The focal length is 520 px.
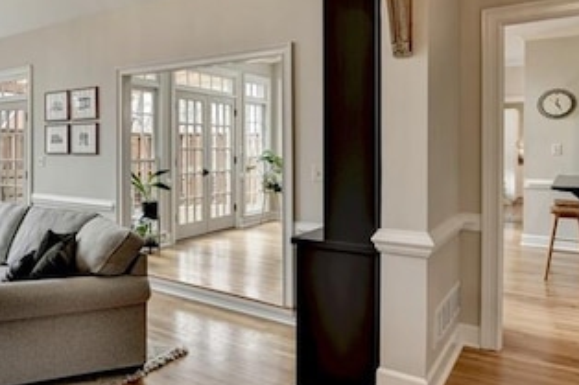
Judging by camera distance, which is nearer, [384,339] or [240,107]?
[384,339]

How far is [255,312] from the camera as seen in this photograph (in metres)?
4.24

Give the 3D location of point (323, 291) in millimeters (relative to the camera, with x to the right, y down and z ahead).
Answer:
(146, 510, 2849)

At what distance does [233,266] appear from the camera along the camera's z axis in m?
5.60

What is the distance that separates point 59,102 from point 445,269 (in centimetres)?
427

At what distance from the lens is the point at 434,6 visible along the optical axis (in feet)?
8.86

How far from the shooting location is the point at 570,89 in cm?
709

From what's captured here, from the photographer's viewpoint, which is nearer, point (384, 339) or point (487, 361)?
point (384, 339)

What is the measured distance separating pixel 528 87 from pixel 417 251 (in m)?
5.55

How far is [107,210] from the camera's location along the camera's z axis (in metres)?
5.10

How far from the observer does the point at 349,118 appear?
274 centimetres

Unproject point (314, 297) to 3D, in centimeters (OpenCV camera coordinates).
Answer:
(10, 54, 287)

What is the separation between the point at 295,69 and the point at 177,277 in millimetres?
2349

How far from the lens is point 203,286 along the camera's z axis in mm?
4653

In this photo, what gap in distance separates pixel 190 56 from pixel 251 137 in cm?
436

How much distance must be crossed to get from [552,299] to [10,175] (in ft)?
19.5

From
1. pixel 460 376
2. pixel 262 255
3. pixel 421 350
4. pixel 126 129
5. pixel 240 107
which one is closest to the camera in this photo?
pixel 421 350

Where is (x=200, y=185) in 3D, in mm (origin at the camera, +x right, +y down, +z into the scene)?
(-1331, -113, 7495)

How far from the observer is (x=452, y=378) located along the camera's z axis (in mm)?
3040

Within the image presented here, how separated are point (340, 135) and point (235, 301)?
82.9 inches

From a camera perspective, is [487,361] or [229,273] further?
[229,273]

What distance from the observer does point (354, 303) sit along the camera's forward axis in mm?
2773

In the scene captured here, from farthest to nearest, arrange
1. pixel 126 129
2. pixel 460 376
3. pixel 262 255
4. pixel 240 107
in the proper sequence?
pixel 240 107 → pixel 262 255 → pixel 126 129 → pixel 460 376
